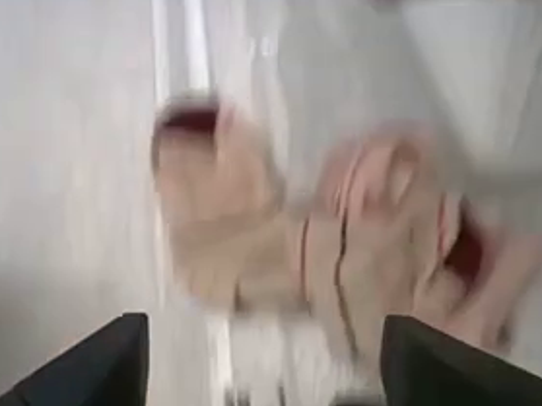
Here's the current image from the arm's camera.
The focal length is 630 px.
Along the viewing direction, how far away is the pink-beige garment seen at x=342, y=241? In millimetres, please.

About 320 millimetres.

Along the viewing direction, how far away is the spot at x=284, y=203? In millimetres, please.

About 387 millimetres.

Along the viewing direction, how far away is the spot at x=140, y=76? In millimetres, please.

About 437 millimetres.

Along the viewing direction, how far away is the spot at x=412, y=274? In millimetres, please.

About 316 millimetres.

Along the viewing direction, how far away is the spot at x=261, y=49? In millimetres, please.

About 423 millimetres.

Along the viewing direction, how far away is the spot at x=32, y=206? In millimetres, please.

About 425 millimetres.

